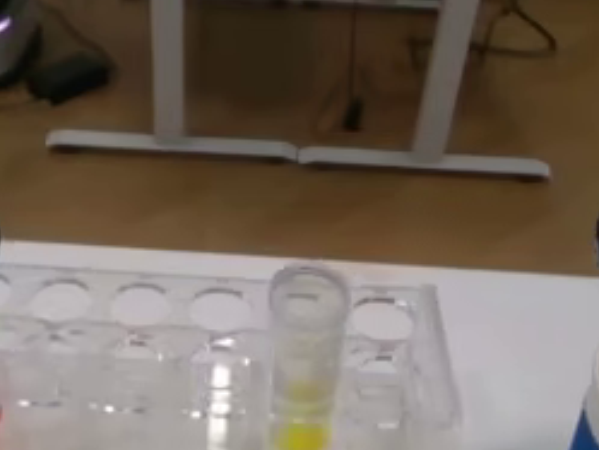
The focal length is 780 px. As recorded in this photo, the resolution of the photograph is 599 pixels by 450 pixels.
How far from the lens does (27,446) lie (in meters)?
0.36

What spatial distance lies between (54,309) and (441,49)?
143.9 cm

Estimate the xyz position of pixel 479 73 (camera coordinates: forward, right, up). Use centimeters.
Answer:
(229.8, 51.1, 43.3)

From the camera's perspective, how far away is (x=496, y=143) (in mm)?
2002

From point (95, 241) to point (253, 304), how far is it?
1267mm

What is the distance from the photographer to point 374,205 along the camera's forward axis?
5.759 ft

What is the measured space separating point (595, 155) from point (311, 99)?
72.9 centimetres

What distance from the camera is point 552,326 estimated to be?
463 millimetres

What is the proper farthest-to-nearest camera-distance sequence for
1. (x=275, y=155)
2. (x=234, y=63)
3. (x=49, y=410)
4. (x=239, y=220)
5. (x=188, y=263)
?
(x=234, y=63) > (x=275, y=155) > (x=239, y=220) > (x=188, y=263) > (x=49, y=410)

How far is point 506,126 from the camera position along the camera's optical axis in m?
2.07

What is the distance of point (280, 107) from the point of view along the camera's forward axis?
2073mm

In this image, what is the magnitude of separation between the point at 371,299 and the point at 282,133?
1.62 meters

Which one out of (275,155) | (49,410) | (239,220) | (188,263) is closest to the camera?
(49,410)

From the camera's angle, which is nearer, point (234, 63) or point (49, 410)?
point (49, 410)

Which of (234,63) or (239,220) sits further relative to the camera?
(234,63)

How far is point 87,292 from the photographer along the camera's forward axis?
36.0 centimetres

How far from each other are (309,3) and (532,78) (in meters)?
0.78

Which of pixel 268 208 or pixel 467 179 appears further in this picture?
pixel 467 179

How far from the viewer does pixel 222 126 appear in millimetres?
1974

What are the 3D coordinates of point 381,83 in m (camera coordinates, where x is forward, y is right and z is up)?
(2.216, 0.223, 0.394)

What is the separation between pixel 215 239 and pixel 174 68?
0.40 meters

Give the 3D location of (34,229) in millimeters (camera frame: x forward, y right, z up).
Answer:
(1587, -552, -10)

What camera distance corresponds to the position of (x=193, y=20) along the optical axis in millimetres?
2464
